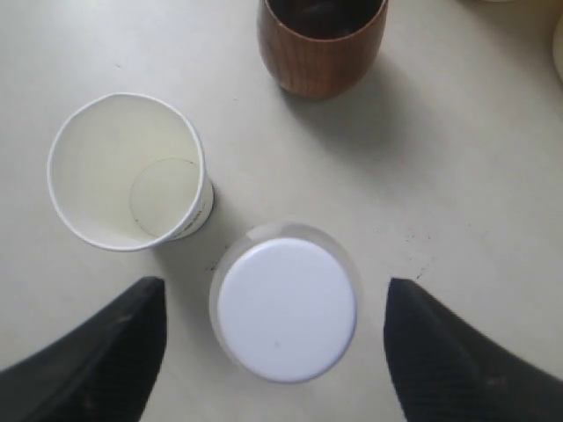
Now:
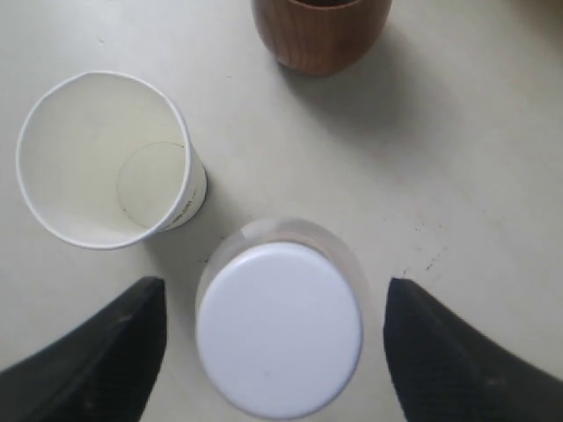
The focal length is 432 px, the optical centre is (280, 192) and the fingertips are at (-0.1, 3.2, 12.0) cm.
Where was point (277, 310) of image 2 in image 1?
[284, 292]
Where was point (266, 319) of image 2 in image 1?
[275, 299]
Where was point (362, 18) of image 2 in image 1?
[357, 50]
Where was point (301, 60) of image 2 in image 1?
[301, 85]
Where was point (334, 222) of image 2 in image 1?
[331, 234]
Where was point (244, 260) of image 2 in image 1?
[257, 251]
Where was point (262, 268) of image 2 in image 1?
[272, 256]
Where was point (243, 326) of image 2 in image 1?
[256, 305]
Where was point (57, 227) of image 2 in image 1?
[80, 229]
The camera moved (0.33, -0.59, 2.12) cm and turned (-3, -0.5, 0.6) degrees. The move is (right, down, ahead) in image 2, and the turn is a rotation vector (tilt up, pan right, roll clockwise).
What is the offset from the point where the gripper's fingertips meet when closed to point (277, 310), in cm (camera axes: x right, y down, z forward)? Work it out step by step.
Same point in image 1: (284, 292)
Lens distortion: small
Corrected for the turn = (284, 292) rotated by (3, 0.5, -0.6) degrees = (289, 268)
Shift in y = 268 - 310 = -42 px
Pixels from centre = 268 - 192 = 76 px
Depth = (focal length * move down - pixels from centre * move ahead) / shift = (432 * (-0.59) - 76 * 2.12) / (-42) = (-254.88 - 161.12) / (-42) = -416 / (-42) = 9.9 cm
Right of the camera = (x - centre x) * depth / focal length = (277 - 280) * 9.9 / 432 = -0.1 cm
Down from the camera = (y - centre y) * depth / focal length = (310 - 192) * 9.9 / 432 = 2.7 cm
From the fingertips = (right, down, depth) - fingertips = (-0.1, 2.7, 9.9) - (-0.1, 3.2, 12.0) = (0.0, -0.5, -2.1) cm
If I closed now, would that point be between the fingertips? maybe
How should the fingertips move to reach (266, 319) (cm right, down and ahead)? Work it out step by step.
Same point in image 1: (275, 299)
Lens distortion: small
Corrected for the turn = (275, 299) rotated by (3, 0.5, -0.6) degrees = (280, 275)
Shift in y = 275 - 319 = -44 px
Pixels from centre = 275 - 192 = 83 px
Depth = (focal length * move down - pixels from centre * move ahead) / shift = (432 * (-0.59) - 83 * 2.12) / (-44) = (-254.88 - 175.96) / (-44) = -430.84 / (-44) = 9.8 cm
Right of the camera = (x - centre x) * depth / focal length = (266 - 280) * 9.8 / 432 = -0.3 cm
Down from the camera = (y - centre y) * depth / focal length = (319 - 192) * 9.8 / 432 = 2.9 cm
From the fingertips = (right, down, depth) - fingertips = (-0.3, 2.9, 9.8) - (-0.1, 3.2, 12.0) = (-0.2, -0.3, -2.2) cm
If I closed now, would that point be between the fingertips? maybe
